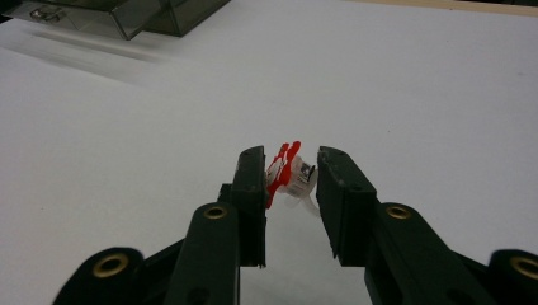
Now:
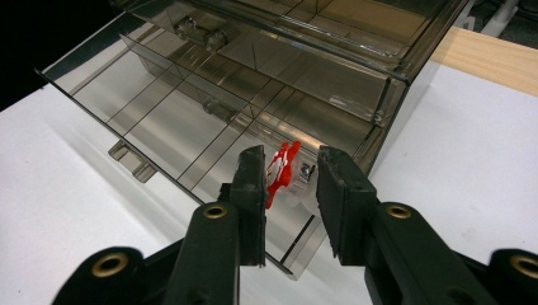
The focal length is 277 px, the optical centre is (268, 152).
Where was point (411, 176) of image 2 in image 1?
[213, 28]
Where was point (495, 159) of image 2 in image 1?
[257, 17]
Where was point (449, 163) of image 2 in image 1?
[234, 21]
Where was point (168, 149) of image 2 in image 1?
[76, 41]
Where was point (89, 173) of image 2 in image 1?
[22, 56]
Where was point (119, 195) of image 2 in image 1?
[43, 60]
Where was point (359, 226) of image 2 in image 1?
on the gripper
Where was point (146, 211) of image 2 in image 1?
[61, 62]
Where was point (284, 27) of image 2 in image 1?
out of view
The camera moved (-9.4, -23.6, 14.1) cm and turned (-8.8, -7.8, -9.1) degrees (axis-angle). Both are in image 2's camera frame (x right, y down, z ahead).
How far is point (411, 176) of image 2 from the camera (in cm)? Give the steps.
Match in image 1: (213, 28)
Lens distortion: small
Without the rotation = (213, 28) rotated by (8.8, 7.8, 9.1) degrees = (273, -30)
Shift in y = -30 - 176 = -206 px
Pixels from centre = -30 - 152 = -182 px
Depth = (focal length * move down - pixels from centre * move ahead) / shift = (277 * (-23.6) - (-182) * 14.1) / (-206) = (-6537.2 - (-2566.2)) / (-206) = -3971 / (-206) = 19.3 cm
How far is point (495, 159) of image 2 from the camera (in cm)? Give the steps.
Match in image 1: (257, 17)
Lens distortion: small
Without the rotation = (257, 17) rotated by (8.8, 7.8, 9.1) degrees = (323, -39)
Shift in y = -39 - 159 = -198 px
Pixels from centre = -39 - 152 = -191 px
Depth = (focal length * move down - pixels from centre * move ahead) / shift = (277 * (-23.6) - (-191) * 14.1) / (-198) = (-6537.2 - (-2693.1)) / (-198) = -3844.1 / (-198) = 19.4 cm
